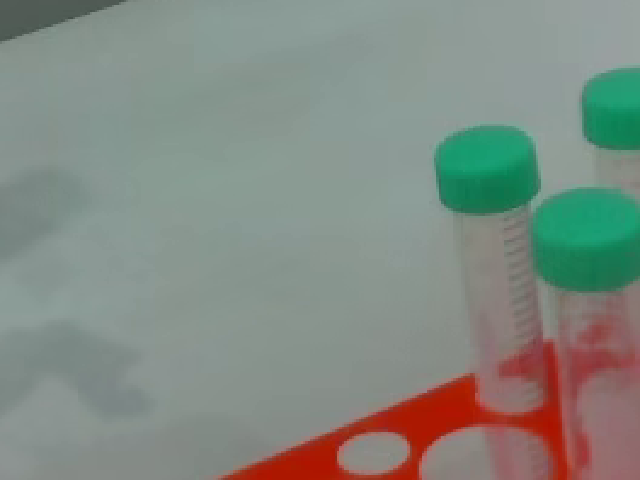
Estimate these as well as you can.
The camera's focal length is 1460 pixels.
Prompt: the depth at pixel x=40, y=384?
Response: 49.7 centimetres.

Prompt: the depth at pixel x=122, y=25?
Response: 77.2 centimetres.

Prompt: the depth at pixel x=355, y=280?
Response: 52.5 centimetres.

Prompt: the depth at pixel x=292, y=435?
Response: 45.4 centimetres.

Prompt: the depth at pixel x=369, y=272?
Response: 52.8 centimetres.

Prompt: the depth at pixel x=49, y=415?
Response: 48.0 centimetres.

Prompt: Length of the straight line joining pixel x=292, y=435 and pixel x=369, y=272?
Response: 9.2 centimetres.

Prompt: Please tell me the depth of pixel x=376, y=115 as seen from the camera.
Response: 63.4 centimetres.

